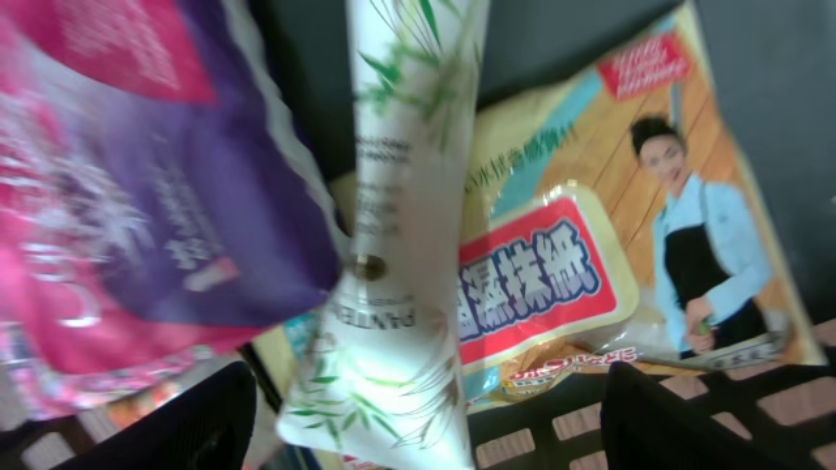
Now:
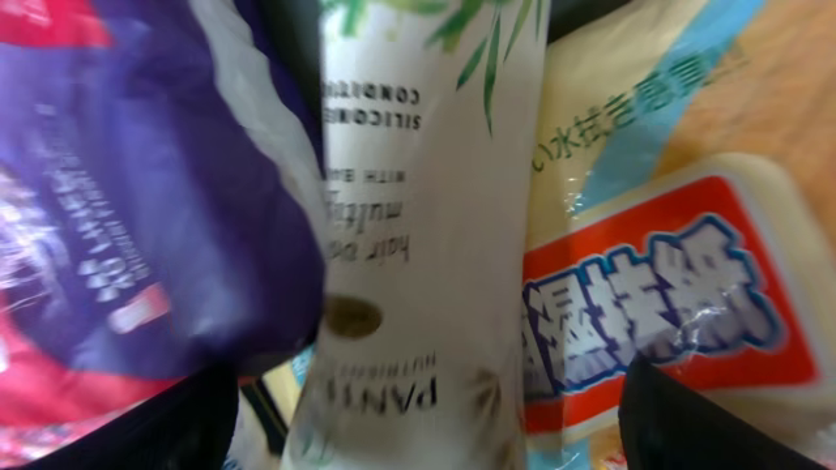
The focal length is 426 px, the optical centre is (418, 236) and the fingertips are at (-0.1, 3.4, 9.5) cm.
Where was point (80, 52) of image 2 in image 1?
[194, 108]
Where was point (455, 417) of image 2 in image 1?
[424, 333]
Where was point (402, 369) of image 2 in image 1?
[394, 301]
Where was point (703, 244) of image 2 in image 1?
[561, 236]
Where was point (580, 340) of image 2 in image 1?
[494, 298]
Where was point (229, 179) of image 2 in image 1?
[279, 188]
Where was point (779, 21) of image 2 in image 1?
[591, 117]
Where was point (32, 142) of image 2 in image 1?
[143, 159]
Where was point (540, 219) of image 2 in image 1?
[469, 224]
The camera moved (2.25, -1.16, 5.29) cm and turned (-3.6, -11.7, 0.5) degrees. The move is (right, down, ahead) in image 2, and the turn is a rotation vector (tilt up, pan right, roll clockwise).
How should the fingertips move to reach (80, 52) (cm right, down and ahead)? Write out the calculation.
Same point in image 1: (194, 108)
Lens distortion: small
Without the rotation = (194, 108) rotated by (3.6, 11.7, -0.5) degrees = (291, 91)
Shift in x = 291 - 80 = 211 px
Pixels from centre = 291 - 418 = -127 px
Depth = (focal length * move right - pixels from centre * move ahead) / shift = (426 * 2.25 - (-127) * 5.29) / 211 = (958.5 - (-671.83)) / 211 = 1630.33 / 211 = 7.7 cm
Right of the camera = (x - centre x) * depth / focal length = (80 - 418) * 7.7 / 426 = -6.1 cm
Down from the camera = (y - centre y) * depth / focal length = (52 - 236) * 7.7 / 426 = -3.3 cm
From the fingertips = (right, down, depth) - fingertips = (-6.1, -3.3, 7.7) - (-0.1, 3.4, 9.5) = (-6.0, -6.7, -1.8) cm
If I closed now, would that point be between the fingertips? no
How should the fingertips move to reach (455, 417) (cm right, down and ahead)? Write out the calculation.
Same point in image 1: (424, 333)
Lens distortion: small
Without the rotation = (424, 333) rotated by (3.6, 11.7, -0.5) degrees = (513, 307)
Shift in y = 307 - 417 = -110 px
Pixels from centre = 307 - 236 = 71 px
Depth = (focal length * move down - pixels from centre * move ahead) / shift = (426 * (-1.16) - 71 * 5.29) / (-110) = (-494.16 - 375.59) / (-110) = -869.75 / (-110) = 7.9 cm
Right of the camera = (x - centre x) * depth / focal length = (455 - 418) * 7.9 / 426 = 0.7 cm
Down from the camera = (y - centre y) * depth / focal length = (417 - 236) * 7.9 / 426 = 3.4 cm
From the fingertips = (right, down, depth) - fingertips = (0.7, 3.4, 7.9) - (-0.1, 3.4, 9.5) = (0.8, 0.0, -1.6) cm
If I closed now, would that point be between the fingertips? yes
